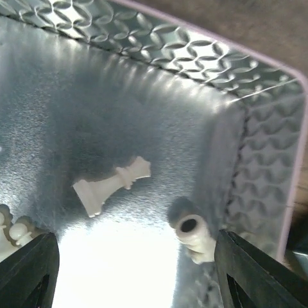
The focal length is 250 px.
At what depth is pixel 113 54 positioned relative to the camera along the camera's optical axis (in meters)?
0.140

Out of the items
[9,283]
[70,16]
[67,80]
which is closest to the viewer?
[9,283]

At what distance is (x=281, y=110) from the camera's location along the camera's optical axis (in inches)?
5.20

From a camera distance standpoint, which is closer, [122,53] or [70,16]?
[70,16]

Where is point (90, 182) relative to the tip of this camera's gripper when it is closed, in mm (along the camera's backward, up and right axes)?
(-31, 21, -26)

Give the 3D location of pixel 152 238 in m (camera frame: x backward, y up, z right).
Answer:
(-0.146, -0.049, -0.001)

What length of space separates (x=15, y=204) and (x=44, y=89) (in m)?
0.063

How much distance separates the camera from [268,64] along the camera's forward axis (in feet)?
0.381

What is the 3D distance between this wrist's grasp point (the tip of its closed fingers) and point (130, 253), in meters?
0.053

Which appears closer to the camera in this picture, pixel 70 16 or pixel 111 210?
pixel 70 16

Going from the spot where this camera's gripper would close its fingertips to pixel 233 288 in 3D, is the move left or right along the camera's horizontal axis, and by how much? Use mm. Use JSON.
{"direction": "right", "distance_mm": 32}

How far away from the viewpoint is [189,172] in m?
0.152

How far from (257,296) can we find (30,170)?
0.114 m

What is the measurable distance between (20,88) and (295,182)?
0.141m

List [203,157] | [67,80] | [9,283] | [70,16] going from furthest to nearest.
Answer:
[203,157] → [67,80] → [70,16] → [9,283]

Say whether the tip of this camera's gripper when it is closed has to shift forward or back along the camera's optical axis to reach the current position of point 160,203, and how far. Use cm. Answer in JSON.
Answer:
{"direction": "forward", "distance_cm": 5.2}

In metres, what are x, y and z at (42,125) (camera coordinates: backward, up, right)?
(-0.129, 0.015, -0.059)

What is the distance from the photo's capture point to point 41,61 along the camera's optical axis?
0.129 metres

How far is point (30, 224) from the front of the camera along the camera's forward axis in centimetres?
12.6

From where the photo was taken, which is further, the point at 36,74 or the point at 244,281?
the point at 36,74

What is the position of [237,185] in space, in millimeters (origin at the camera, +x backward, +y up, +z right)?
(-155, -19, 50)

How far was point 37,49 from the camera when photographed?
0.129 m

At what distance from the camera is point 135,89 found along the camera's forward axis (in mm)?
144

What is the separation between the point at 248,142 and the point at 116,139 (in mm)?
79

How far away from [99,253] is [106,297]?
0.026 metres

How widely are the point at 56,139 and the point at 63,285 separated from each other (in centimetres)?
8.0

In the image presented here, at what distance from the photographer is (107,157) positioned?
139 millimetres
